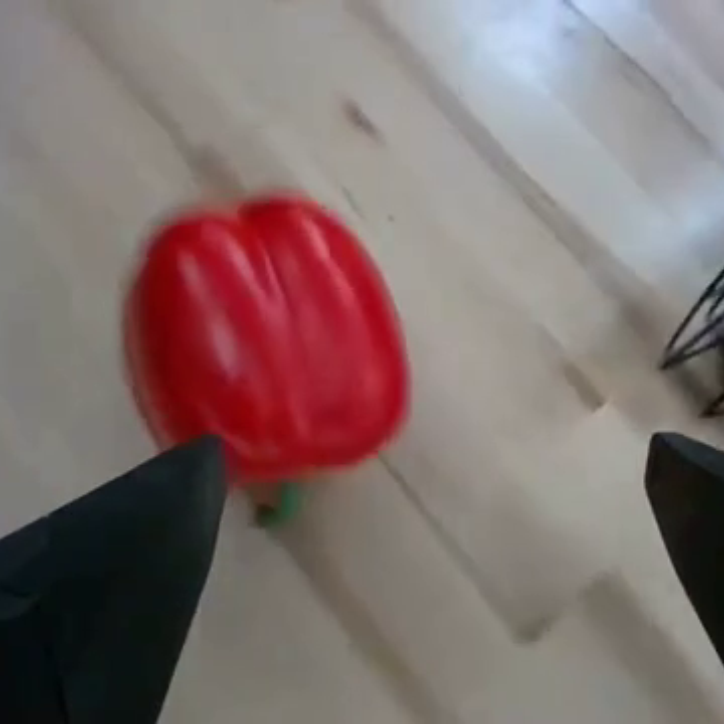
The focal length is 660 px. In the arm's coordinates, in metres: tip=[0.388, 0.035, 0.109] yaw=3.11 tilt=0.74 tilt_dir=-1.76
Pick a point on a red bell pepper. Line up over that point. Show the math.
Red bell pepper: at (266, 358)
Where the gripper would land: (372, 541)
Gap right in the image ≈ -0.035 m
Gap up in the image ≈ 0.036 m
Image right, in the arm's axes = (cos(yaw), sin(yaw)) = (cos(3.11), sin(3.11)) = (-1.000, 0.032)
Image up, in the arm's axes = (-sin(yaw), cos(yaw)) = (-0.032, -1.000)
Move = gap right × image right + gap up × image up = -0.035 × (-1.000, 0.032) + 0.036 × (-0.032, -1.000) = (0.034, -0.037) m
Target = tip + move = (0.388, 0.035) + (0.034, -0.037) = (0.422, -0.002) m
Distance to move = √(0.034² + (-0.037)²) = 0.050 m
Lined up before moving (within 0.02 m)? 0.050 ≥ 0.02, so no
